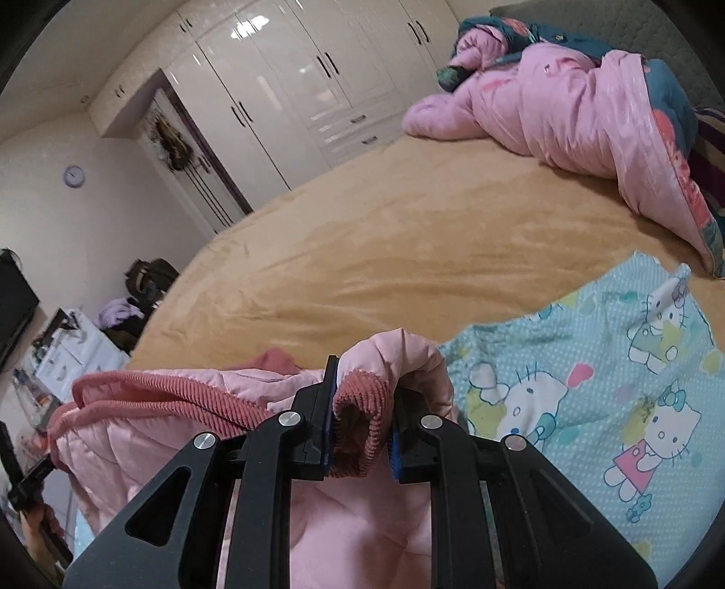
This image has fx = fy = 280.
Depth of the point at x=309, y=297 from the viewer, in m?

Estimated at 0.507 metres.

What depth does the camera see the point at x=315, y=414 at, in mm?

Its depth is about 78 millimetres.

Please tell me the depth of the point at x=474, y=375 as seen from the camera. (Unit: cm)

It's roughly 23.8 centimetres from the lens.

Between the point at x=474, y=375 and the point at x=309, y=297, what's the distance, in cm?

Approximately 34.3 centimetres.

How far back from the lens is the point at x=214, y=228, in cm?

292.4 centimetres.

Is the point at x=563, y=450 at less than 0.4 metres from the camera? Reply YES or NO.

YES

